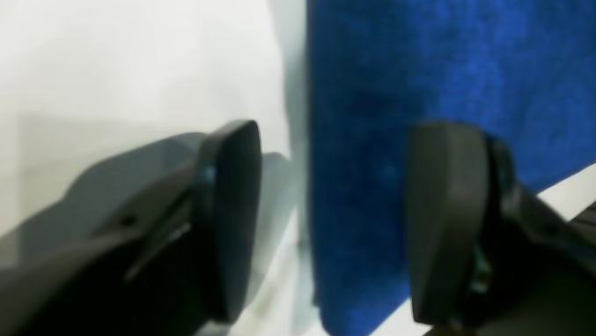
the spot at (70, 162) z-depth (mm)	99
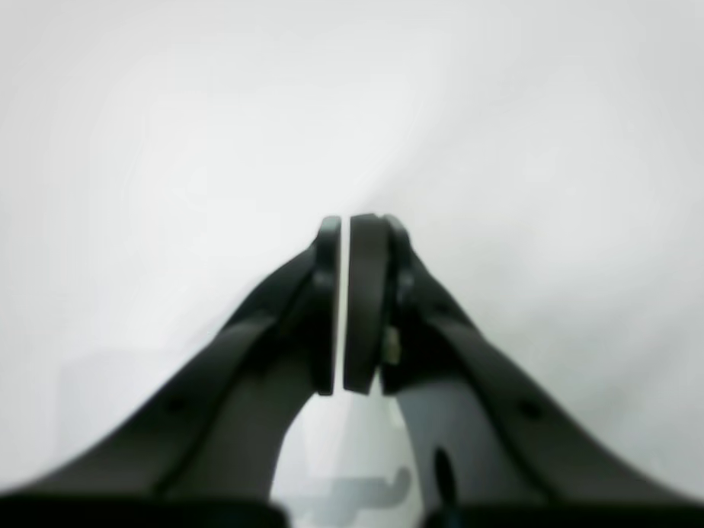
the spot at (456, 235) z-depth (mm)	175
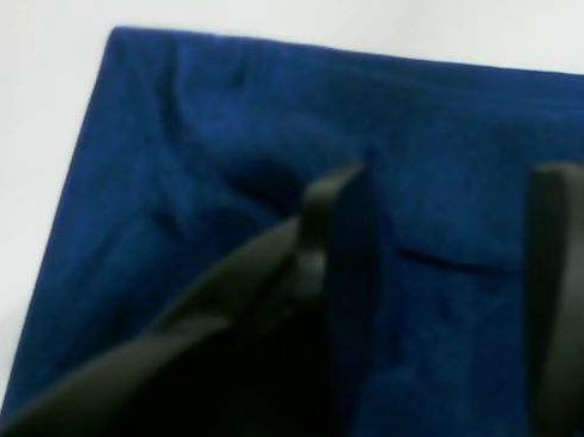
the spot at (130, 59) z-depth (mm)	174
